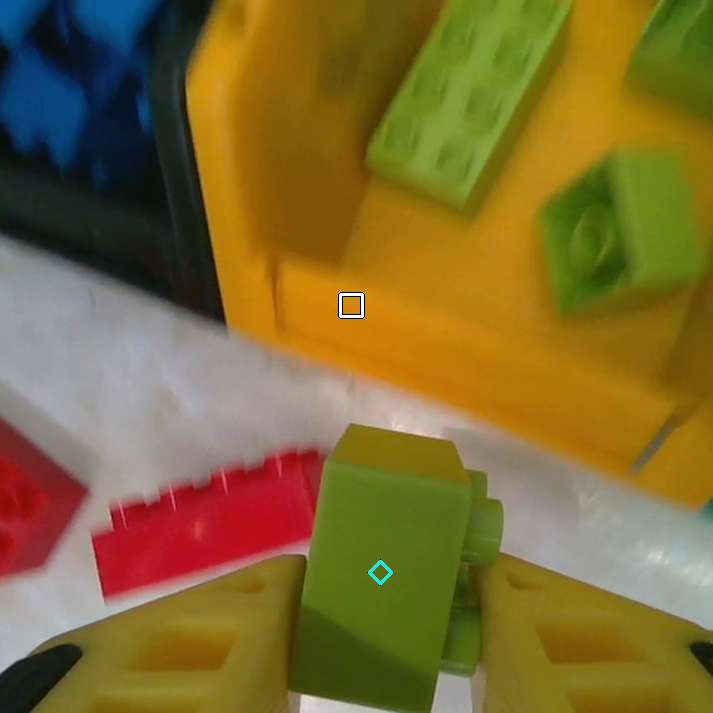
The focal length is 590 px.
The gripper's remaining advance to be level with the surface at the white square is 6 centimeters.
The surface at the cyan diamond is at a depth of 7 centimeters.
